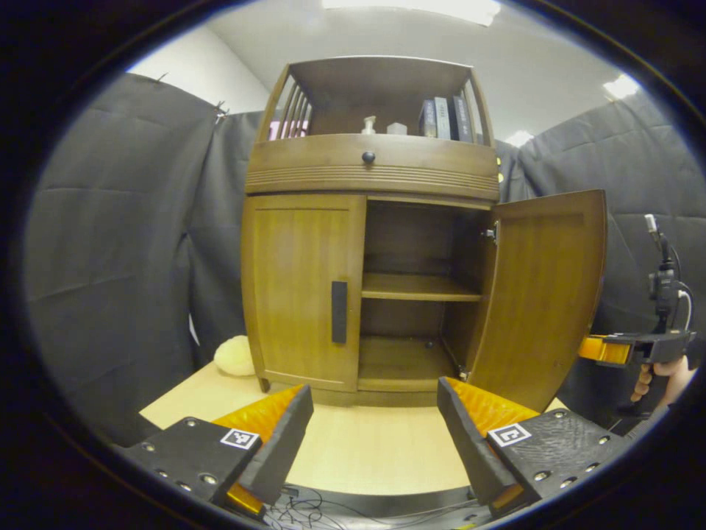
Operator: Estimate the extra distance from the camera to point <426, 355> compared with point <437, 182>. (Unit: inches) Use a full sentence.
Robot: Point <426, 355> is more remote from the camera than point <437, 182> by 10.6 in.
Operator: Estimate the camera's range to point <394, 171>. (Unit: inches) Use a full sentence.
Robot: In this image, the depth of point <394, 171> is roughly 18.4 in.
Operator: If I'm looking through this camera, how far away is point <457, 219> in inches? Use a full sentence.
Robot: The distance between the lens and point <457, 219> is 29.7 in.
Operator: What is the depth value of point <272, 417> in inches? Use a full sentence.
Robot: From the lens, point <272, 417> is about 3.8 in away.
Operator: How much distance separates the camera from point <551, 338> in inches? Use a full sentence.
Robot: Measured from the camera, point <551, 338> is 9.1 in away.
Operator: What distance is point <465, 121> from the camera at in inches? Use a full sentence.
Robot: Measured from the camera, point <465, 121> is 20.1 in away.
